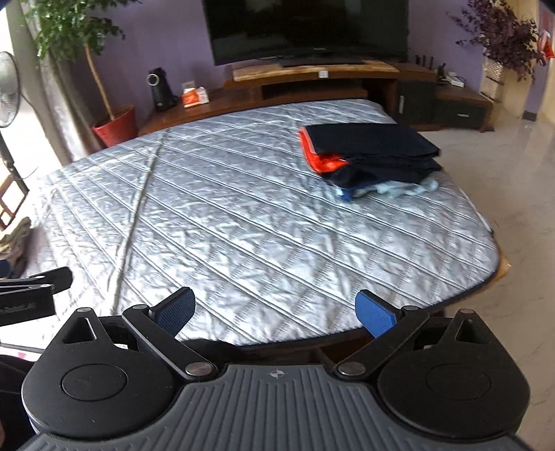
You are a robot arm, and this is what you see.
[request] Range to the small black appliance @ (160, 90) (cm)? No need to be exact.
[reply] Roughly 105 cm.
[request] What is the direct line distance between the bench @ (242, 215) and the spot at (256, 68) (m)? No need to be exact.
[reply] They're about 0.96 m apart.
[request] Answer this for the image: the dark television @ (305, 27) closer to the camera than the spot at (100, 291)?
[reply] No.
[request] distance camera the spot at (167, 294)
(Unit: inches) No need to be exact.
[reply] Roughly 12 in from the viewpoint.
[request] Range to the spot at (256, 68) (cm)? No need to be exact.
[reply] 102 cm, roughly.
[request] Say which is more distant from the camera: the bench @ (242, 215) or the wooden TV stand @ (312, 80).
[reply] That's the wooden TV stand.
